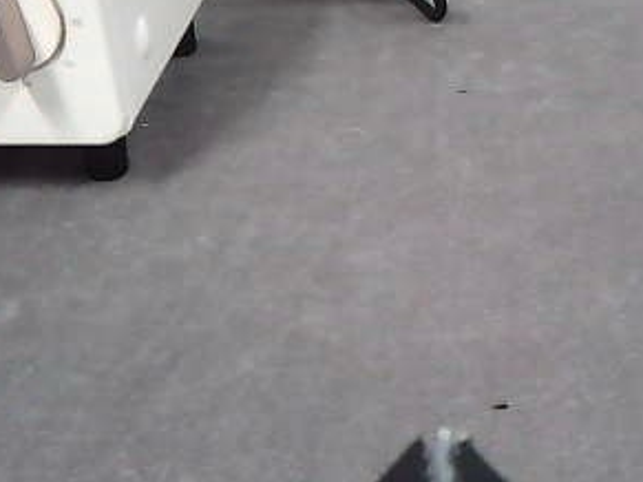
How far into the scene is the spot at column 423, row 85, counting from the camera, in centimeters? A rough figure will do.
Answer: 53 cm.
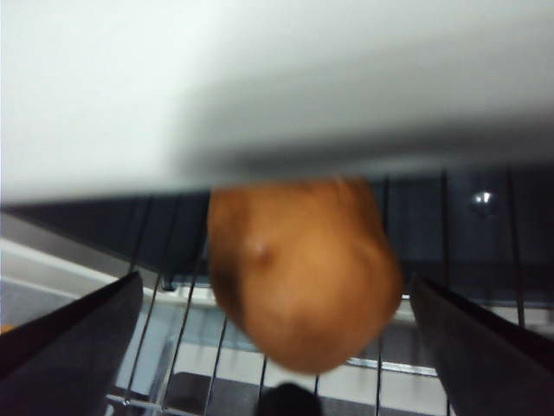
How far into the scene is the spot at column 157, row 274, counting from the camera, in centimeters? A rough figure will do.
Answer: 23 cm.
